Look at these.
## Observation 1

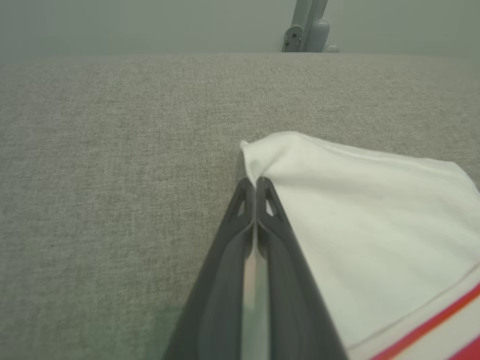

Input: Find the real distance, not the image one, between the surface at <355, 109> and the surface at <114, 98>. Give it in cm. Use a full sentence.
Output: The Euclidean distance from the surface at <355, 109> to the surface at <114, 98> measures 16.1 centimeters.
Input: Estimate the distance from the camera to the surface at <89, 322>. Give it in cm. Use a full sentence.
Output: The range from the camera to the surface at <89, 322> is 9.2 centimeters.
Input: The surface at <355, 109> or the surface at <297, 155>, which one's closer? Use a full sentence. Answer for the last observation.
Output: Of the surface at <297, 155> and the surface at <355, 109>, the one in front from the camera's view is the surface at <297, 155>.
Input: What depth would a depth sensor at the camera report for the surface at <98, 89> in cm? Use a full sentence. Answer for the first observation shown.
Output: Looking through the camera, the surface at <98, 89> is about 16.3 centimeters away.
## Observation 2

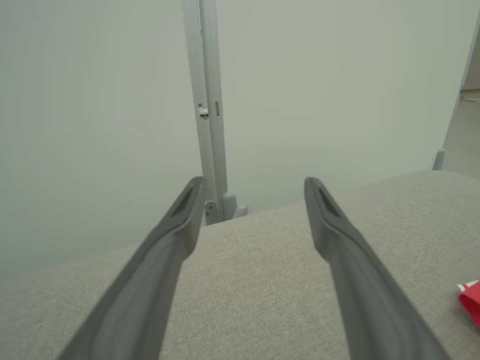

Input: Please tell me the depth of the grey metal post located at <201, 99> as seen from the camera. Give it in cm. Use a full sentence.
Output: The estimated depth of the grey metal post located at <201, 99> from the camera is 56.8 centimeters.
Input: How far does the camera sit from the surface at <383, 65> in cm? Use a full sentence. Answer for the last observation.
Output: The range from the camera to the surface at <383, 65> is 70.7 centimeters.
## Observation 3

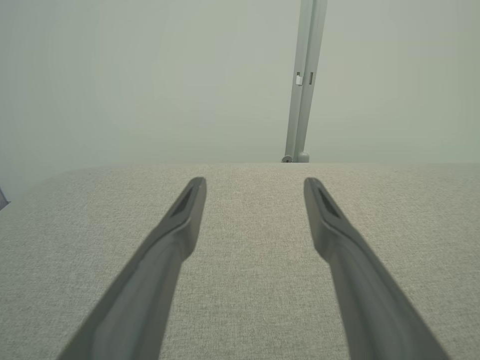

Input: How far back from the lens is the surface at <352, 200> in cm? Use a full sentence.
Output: The image puts the surface at <352, 200> at a depth of 36.7 centimeters.
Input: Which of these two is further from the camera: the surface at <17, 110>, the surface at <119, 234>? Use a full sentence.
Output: Given the surface at <17, 110> and the surface at <119, 234>, the farther one from the lens is the surface at <17, 110>.
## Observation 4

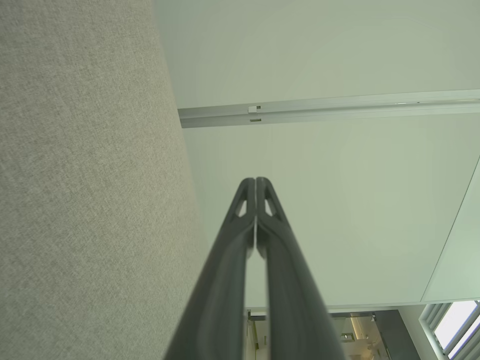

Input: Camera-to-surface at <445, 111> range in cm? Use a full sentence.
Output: Seen from the camera, the surface at <445, 111> lies at a depth of 68.4 centimeters.
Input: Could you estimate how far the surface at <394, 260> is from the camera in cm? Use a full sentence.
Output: Along the camera's viewing axis, the surface at <394, 260> is 102.2 centimeters out.
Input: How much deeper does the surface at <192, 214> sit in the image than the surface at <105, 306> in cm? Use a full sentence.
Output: The extra depth of the surface at <192, 214> over the surface at <105, 306> is 23.5 centimeters.
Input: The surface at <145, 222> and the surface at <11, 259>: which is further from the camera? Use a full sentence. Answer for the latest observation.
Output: Of the surface at <145, 222> and the surface at <11, 259>, the one farther from the camera is the surface at <145, 222>.
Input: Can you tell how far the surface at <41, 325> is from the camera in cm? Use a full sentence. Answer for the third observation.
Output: From the lens, the surface at <41, 325> is about 21.7 centimeters away.
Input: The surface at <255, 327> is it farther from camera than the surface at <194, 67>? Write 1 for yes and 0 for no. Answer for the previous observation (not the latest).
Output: 0
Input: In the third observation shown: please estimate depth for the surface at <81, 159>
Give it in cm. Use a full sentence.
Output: The surface at <81, 159> lies at roughly 78.3 centimeters from the camera.
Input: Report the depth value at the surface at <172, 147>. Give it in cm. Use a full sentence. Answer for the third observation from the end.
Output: From where the picture was taken, the surface at <172, 147> is about 58.4 centimeters away.
